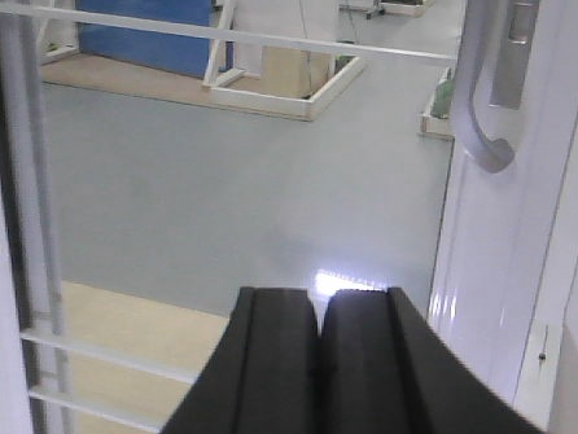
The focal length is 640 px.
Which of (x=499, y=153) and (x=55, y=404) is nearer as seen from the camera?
(x=499, y=153)

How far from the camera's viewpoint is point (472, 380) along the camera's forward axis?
88 mm

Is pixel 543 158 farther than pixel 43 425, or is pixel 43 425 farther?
pixel 43 425

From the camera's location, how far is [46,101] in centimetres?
75.4

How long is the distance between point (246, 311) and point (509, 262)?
0.565 metres

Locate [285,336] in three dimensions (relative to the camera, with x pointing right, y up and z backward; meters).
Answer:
(0.000, -0.018, -0.098)

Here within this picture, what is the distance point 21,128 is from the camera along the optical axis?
2.563 feet

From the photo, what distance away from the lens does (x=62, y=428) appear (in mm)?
981

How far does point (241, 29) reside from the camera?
65.7cm

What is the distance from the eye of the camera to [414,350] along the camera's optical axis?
0.305 ft

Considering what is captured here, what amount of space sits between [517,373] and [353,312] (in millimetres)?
630

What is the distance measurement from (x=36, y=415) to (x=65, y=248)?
11.95 inches

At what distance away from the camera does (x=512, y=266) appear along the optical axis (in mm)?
625

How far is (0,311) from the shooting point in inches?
36.38

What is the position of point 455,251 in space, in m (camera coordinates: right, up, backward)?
(0.167, -0.035, -0.642)

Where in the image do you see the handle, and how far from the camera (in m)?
(469, 68), 0.542 m

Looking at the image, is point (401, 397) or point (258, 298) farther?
point (258, 298)
